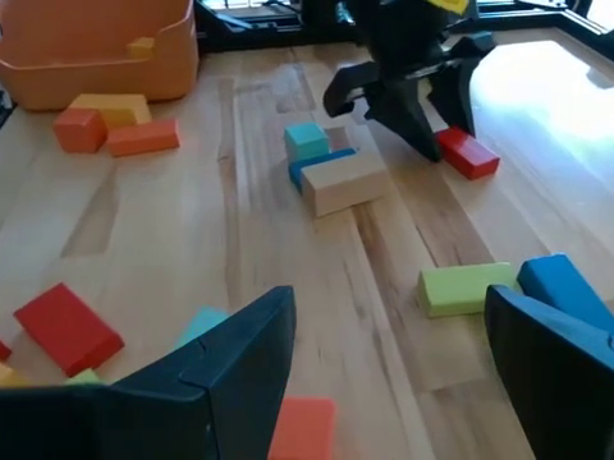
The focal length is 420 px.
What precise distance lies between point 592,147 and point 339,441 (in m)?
0.36

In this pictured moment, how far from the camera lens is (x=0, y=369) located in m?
0.22

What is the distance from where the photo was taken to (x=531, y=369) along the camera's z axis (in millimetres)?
78

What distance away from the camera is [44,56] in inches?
20.42

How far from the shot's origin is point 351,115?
0.43 metres

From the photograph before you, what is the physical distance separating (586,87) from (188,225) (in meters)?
0.47

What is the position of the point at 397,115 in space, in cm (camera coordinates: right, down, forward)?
(8.0, -10.0, 35.9)

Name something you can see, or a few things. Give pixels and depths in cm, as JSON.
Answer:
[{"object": "desk", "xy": [578, 95], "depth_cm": 44.7}]

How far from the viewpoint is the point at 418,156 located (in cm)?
37.6

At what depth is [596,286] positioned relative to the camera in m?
0.26

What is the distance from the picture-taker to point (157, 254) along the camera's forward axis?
309mm

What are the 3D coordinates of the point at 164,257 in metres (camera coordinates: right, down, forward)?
(-0.099, 0.019, 0.306)

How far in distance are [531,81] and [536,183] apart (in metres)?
0.21

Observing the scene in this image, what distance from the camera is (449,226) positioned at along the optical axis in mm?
309

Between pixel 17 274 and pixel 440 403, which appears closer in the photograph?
pixel 440 403

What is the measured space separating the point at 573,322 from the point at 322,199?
0.804 ft

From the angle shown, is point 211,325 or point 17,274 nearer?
point 211,325

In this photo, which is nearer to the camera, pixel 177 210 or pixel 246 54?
pixel 177 210
